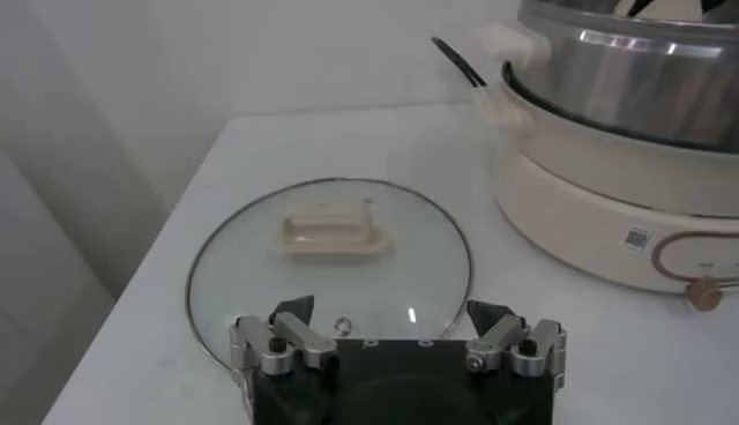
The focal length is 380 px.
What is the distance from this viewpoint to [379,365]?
149 mm

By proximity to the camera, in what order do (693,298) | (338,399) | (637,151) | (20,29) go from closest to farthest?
1. (338,399)
2. (637,151)
3. (693,298)
4. (20,29)

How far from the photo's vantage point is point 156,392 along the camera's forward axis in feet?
0.972

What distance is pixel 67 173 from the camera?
72.4 cm

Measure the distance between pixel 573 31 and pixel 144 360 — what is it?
0.420 metres

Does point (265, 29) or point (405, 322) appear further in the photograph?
point (265, 29)

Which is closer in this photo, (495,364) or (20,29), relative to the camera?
(495,364)

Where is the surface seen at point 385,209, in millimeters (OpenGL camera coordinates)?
(16, 5, -444)

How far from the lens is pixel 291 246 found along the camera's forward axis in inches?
14.43

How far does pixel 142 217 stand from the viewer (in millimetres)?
790

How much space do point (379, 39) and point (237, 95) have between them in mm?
256

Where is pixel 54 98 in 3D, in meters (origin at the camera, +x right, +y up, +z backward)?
(-0.535, 0.194, -0.635)

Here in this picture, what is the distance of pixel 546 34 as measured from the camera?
0.282 meters

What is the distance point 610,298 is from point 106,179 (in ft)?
2.772

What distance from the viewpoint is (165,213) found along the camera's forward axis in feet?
2.573

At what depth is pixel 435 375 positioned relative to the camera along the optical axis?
14.4cm

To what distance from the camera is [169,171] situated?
28.75 inches

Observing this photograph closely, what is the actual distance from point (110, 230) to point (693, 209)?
95.9 centimetres

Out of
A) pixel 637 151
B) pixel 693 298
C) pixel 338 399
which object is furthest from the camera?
pixel 693 298

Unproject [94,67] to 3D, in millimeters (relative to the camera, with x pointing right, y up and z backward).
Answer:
(-449, 237, -608)

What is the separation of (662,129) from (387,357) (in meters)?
0.239

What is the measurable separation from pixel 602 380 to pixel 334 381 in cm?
24.4

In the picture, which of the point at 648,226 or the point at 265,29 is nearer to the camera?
the point at 648,226
